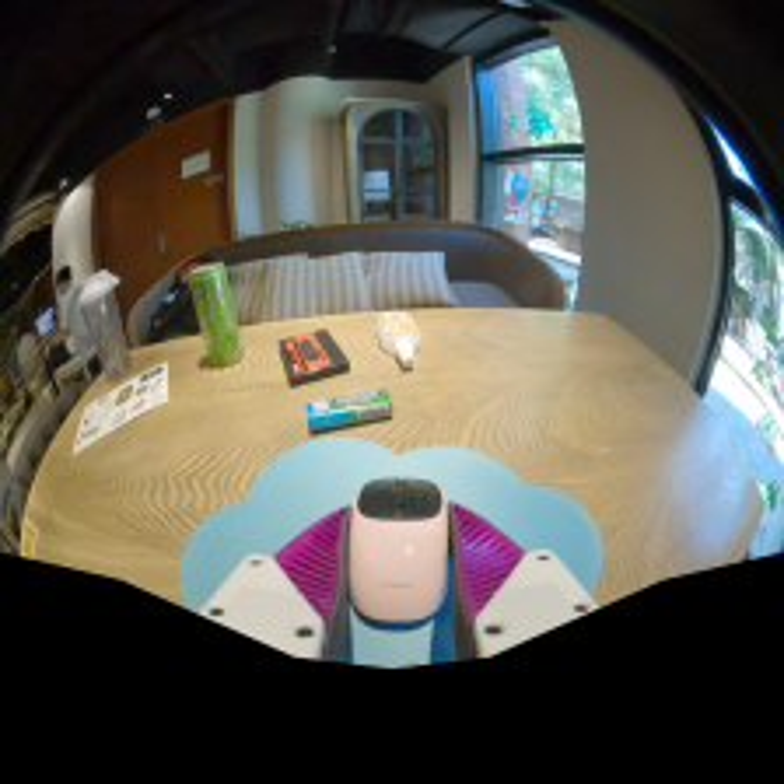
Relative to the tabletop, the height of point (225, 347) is three centimetres.
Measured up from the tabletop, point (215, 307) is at nine centimetres.
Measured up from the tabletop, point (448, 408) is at zero centimetres.
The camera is twenty centimetres above the tabletop.
